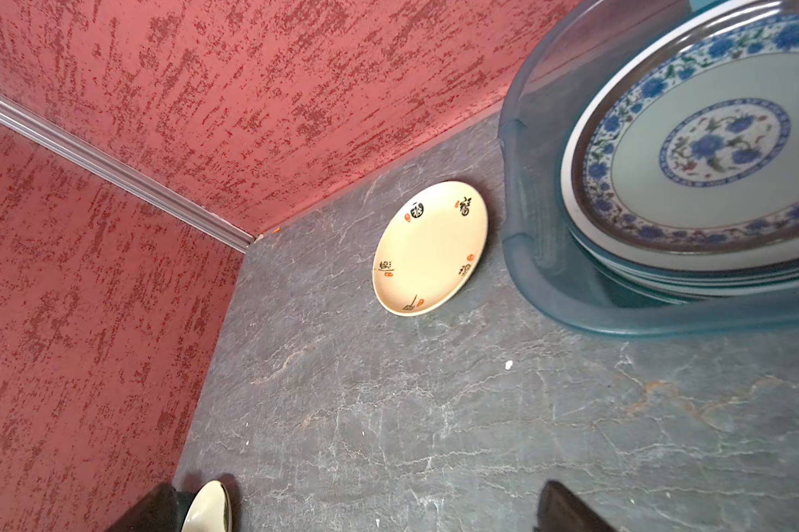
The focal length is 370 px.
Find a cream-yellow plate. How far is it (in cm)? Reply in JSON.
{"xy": [431, 244], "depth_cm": 42.2}
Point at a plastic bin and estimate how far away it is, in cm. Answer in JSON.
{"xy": [628, 14], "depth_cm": 26.3}
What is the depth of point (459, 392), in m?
0.328
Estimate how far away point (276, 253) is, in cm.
74.6
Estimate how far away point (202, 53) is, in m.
0.473
